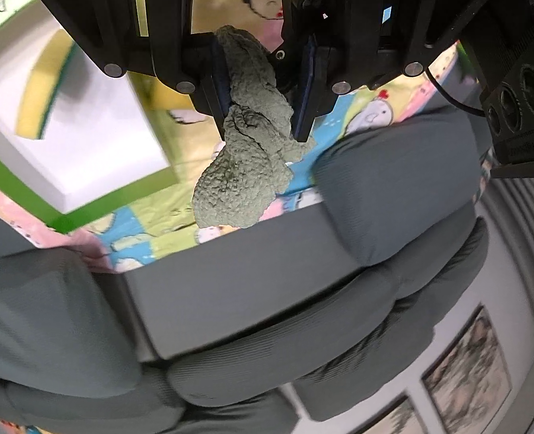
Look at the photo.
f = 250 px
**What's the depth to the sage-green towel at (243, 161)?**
around 99 mm

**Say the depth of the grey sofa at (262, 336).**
around 576 mm

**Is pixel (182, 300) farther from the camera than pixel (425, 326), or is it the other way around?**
pixel (425, 326)

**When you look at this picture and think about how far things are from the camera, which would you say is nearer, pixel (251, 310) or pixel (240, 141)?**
pixel (240, 141)

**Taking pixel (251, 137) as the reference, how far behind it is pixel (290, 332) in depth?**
around 488 mm

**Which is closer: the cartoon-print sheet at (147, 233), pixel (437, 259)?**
the cartoon-print sheet at (147, 233)

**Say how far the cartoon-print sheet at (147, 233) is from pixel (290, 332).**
around 427 mm

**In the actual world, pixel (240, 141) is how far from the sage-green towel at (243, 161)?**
around 9 mm

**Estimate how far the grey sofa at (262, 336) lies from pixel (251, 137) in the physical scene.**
around 589 mm

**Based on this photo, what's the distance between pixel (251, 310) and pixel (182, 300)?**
around 184 mm

